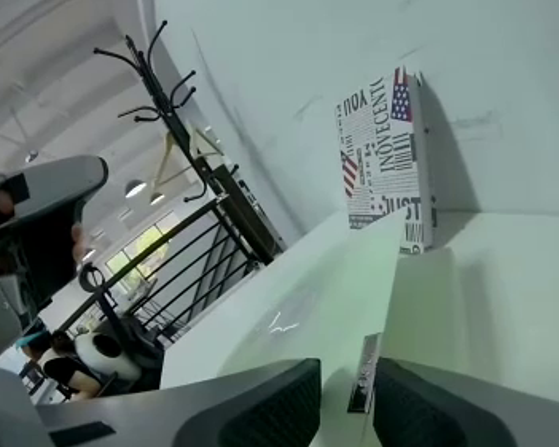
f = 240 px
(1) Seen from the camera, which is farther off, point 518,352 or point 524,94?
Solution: point 524,94
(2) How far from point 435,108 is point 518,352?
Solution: ~0.313 m
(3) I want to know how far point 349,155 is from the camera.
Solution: ~0.401 m
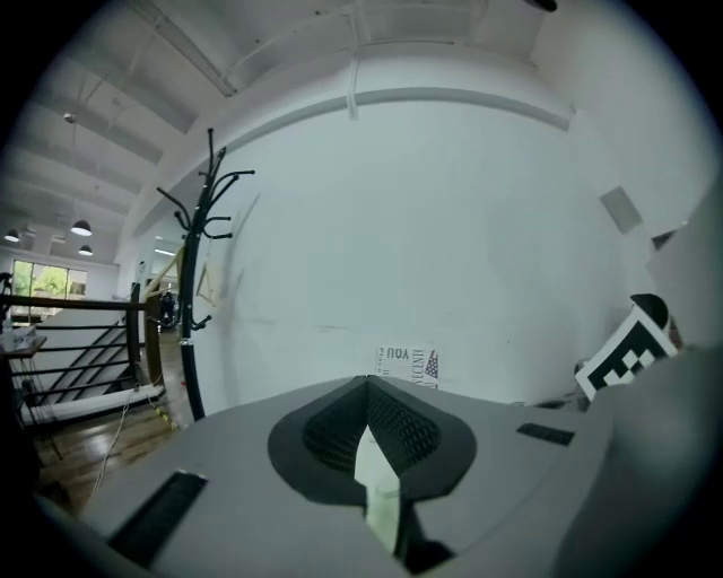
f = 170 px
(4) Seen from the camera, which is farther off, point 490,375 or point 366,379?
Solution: point 490,375
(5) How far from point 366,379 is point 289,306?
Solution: ~0.551 m
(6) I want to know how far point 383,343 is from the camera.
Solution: ~0.505 m
